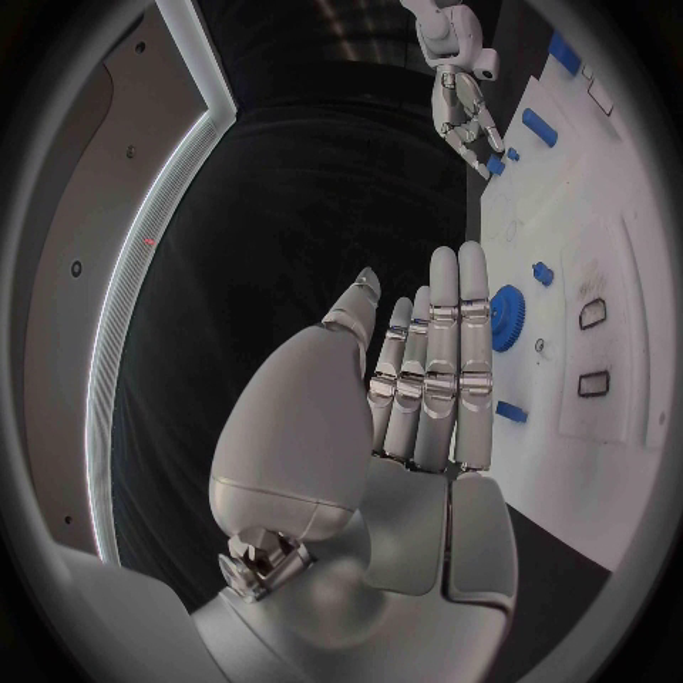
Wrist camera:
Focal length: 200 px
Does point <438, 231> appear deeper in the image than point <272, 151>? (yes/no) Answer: No
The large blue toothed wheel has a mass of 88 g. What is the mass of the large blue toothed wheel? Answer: 88 g
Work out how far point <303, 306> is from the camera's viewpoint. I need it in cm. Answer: 63.4 cm
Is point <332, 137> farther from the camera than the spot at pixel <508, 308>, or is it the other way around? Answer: Point <332, 137>
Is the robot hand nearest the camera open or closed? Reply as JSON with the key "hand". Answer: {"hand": "open"}
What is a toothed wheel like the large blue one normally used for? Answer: Passing on turning motion
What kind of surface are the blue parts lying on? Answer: They are lying on a white tabletop.
